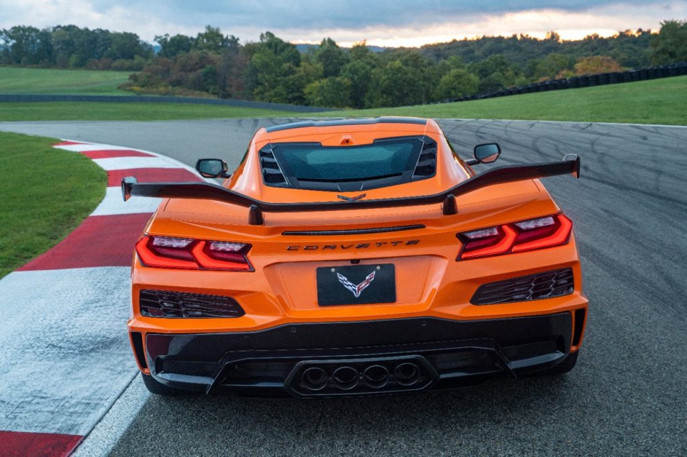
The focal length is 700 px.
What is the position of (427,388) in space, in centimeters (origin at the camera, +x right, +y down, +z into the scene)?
(34, 64, 282)

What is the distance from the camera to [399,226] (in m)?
2.78

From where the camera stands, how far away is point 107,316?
15.0 feet

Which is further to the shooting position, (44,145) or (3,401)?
(44,145)

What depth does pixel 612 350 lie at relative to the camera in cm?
377

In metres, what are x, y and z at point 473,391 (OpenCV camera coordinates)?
(0.63, 0.78, 3.36)

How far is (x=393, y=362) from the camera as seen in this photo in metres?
2.74

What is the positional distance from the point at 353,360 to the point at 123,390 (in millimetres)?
1383

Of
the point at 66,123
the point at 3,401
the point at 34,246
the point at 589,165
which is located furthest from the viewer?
the point at 66,123

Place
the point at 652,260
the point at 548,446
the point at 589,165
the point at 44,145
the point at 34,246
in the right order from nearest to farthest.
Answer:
the point at 548,446 → the point at 652,260 → the point at 34,246 → the point at 589,165 → the point at 44,145

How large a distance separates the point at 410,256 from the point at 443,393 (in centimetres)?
92

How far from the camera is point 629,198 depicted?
26.4ft

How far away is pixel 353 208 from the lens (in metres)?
2.87

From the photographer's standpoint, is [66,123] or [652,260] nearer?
[652,260]

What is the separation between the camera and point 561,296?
2912 mm

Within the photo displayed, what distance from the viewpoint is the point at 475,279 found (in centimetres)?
278

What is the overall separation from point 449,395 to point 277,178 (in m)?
1.36

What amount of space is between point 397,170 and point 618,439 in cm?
159

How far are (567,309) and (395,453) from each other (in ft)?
3.00

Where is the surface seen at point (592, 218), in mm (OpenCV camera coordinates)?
(2522, -106, 7117)

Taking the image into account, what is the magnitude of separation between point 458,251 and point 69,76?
3338 inches

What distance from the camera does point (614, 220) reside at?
6.97 metres

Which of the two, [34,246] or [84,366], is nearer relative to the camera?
[84,366]
